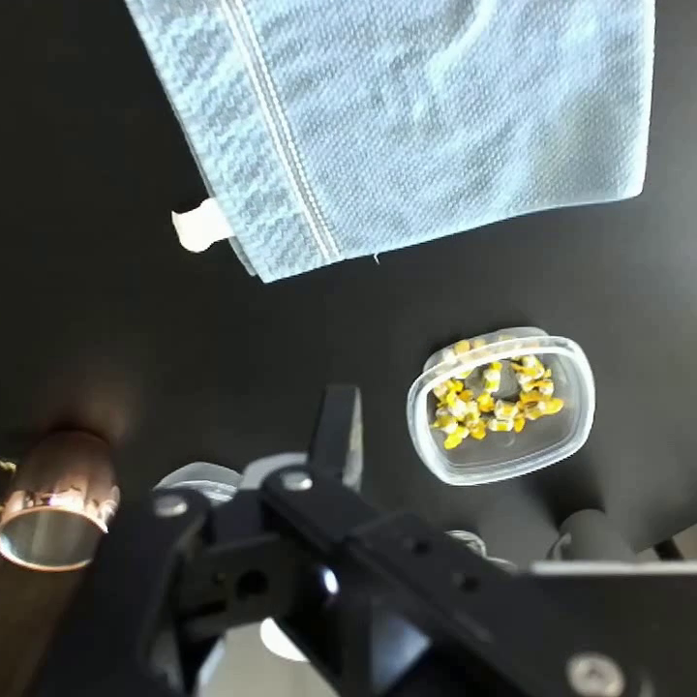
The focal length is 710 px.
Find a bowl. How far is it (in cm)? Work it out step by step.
Pixel: (503, 420)
Edges: (409, 428), (592, 382)
Size in the image = √((592 − 409)² + (428 − 382)²) = 189 px
True size ≈ 18.9 cm
Distance from the camera = focal length × true size ÷ size in the image = 710 × 18.9 ÷ 189 = 71.0 cm
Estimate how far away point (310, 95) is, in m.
0.485
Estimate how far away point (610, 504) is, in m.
0.957
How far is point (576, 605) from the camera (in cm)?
8.8
